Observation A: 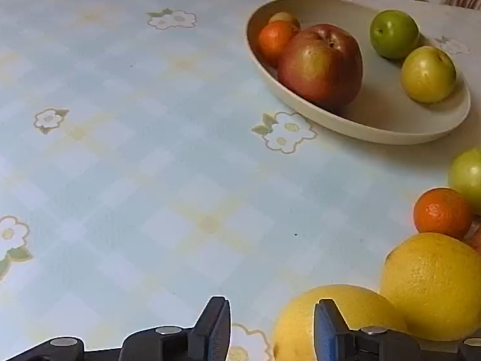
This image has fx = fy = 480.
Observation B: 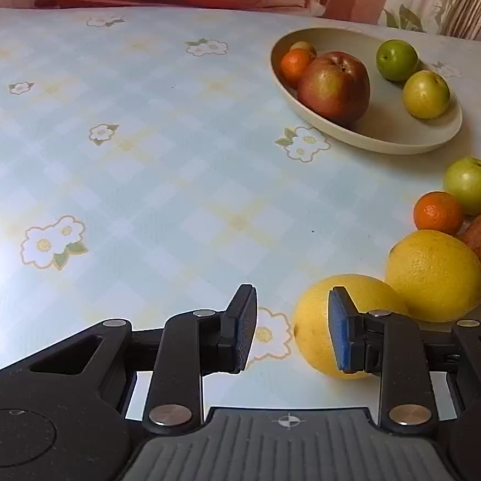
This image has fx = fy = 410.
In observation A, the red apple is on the right.
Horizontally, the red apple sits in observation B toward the right.
